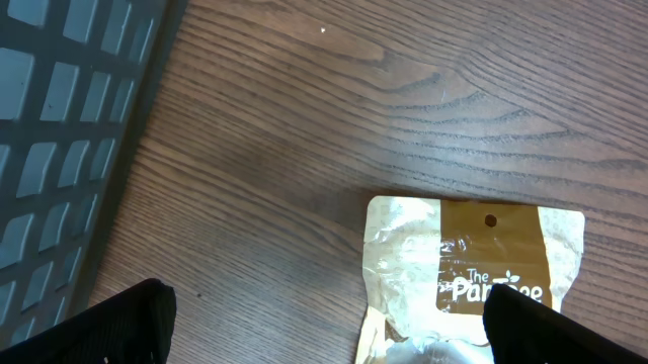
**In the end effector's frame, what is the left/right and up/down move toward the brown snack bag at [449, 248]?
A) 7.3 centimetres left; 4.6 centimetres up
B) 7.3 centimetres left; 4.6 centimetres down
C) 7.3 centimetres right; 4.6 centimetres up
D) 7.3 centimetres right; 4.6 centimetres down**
D

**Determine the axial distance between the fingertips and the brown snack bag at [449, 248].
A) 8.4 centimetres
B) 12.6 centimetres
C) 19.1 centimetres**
A

